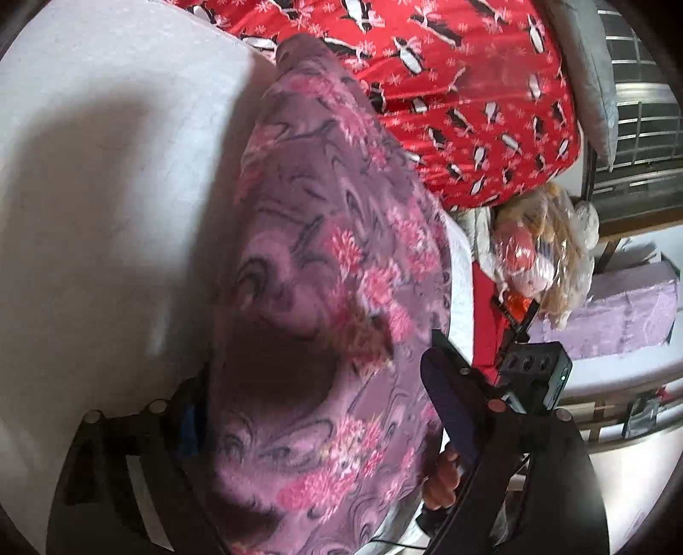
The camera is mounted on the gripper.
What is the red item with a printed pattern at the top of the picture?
A fabric item printed with penguins
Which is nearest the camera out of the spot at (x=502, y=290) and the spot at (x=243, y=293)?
the spot at (x=243, y=293)
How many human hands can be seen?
One hand
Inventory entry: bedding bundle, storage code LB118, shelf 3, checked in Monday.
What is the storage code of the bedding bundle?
LB118
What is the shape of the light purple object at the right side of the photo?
It is roughly a rectangular box shape.
